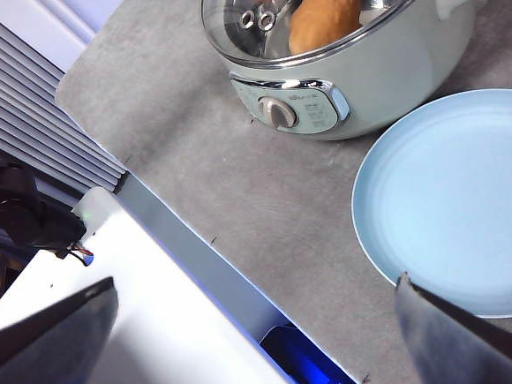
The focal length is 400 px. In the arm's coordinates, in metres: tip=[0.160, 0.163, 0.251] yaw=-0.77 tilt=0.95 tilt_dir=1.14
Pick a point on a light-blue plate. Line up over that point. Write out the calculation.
Light-blue plate: at (441, 202)
Spot straight below the gripper: (378, 372)
Offset right in the image: about 0.075 m
Offset up in the image: about 0.135 m
Image right, in the arm's axes = (cos(yaw), sin(yaw)) = (cos(-0.77), sin(-0.77)) = (0.718, -0.696)
Image up, in the arm's axes = (-sin(yaw), cos(yaw)) = (0.696, 0.718)
Move = offset right * image right + offset up * image up = 0.075 * (0.718, -0.696) + 0.135 * (0.696, 0.718) = (0.148, 0.045) m
Goal = tip + move = (0.160, 0.163) + (0.148, 0.045) = (0.308, 0.208) m
Length of the move = sqrt(0.148^2 + 0.045^2) = 0.155 m
Already lined up (within 0.02 m)? 0.155 >= 0.02, so no
